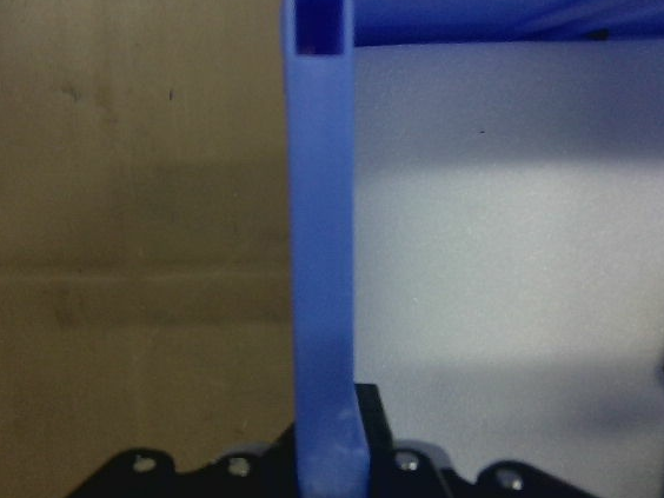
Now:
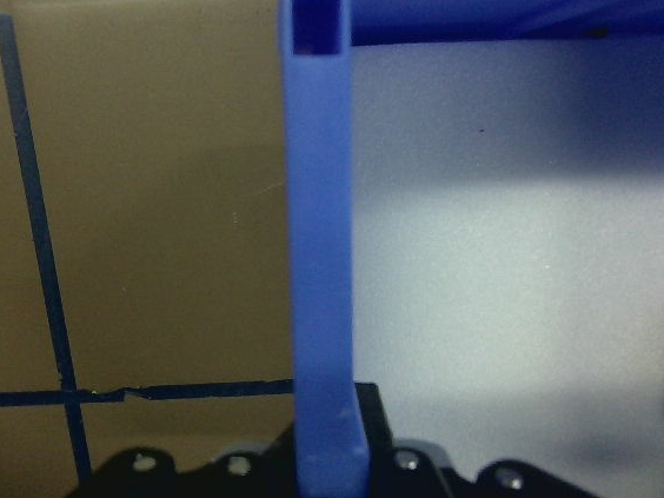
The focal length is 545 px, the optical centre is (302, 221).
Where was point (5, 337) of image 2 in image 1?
out of view
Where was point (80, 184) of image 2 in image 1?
out of view
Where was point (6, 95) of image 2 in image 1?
out of view
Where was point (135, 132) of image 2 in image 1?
out of view
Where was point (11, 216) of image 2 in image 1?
out of view
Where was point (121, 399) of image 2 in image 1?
out of view
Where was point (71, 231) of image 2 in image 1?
out of view
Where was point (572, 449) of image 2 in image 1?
out of view
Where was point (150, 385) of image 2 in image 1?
out of view
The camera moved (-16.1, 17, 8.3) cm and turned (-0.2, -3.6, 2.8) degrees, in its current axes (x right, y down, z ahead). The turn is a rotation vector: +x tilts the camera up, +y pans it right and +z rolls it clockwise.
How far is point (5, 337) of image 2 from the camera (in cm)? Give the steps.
In image 1: out of view, so can't triangulate
Estimated depth: about 33.6 cm
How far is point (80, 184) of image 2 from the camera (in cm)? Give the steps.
In image 1: out of view, so can't triangulate
Estimated depth: about 31.5 cm
